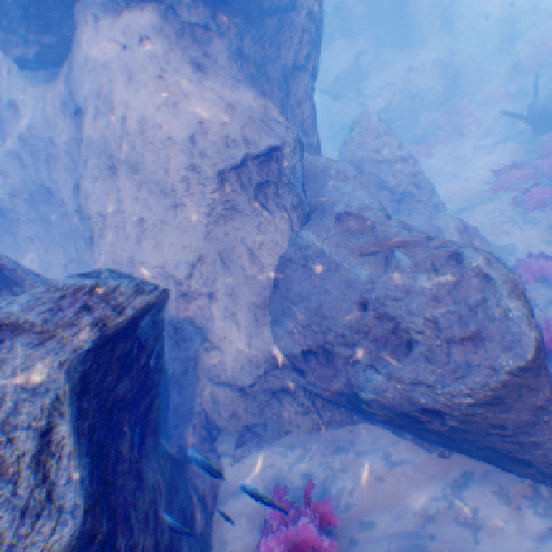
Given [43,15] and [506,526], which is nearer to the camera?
[506,526]

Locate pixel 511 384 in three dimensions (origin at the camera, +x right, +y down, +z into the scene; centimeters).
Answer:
(279, 124, 626)

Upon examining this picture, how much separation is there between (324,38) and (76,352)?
2412cm

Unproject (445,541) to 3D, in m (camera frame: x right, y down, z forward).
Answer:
(1.97, 2.98, 6.42)

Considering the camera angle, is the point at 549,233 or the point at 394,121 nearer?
the point at 549,233

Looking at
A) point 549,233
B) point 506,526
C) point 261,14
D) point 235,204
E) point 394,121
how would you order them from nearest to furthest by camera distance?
point 506,526 < point 235,204 < point 261,14 < point 549,233 < point 394,121

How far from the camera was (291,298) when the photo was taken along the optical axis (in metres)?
8.35

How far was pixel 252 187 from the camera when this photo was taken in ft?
29.6

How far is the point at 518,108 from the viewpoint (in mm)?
21991

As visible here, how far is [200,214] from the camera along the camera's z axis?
8890mm

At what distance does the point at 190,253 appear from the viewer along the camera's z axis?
8.82 metres

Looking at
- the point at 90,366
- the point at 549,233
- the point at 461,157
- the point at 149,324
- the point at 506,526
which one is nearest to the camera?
the point at 90,366

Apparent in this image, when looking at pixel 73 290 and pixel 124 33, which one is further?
pixel 124 33

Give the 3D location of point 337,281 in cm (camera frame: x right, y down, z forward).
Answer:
(94, 4, 787)

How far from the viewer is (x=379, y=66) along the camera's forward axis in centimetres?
2378

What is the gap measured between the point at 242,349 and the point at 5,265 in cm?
373

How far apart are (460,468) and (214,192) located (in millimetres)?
5527

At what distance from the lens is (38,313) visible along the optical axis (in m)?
4.86

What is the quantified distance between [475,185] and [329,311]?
12.4 m

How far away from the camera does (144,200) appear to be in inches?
358

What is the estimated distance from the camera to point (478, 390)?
6.36 m

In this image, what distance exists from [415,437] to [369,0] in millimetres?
21675

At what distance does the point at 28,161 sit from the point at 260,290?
768 cm
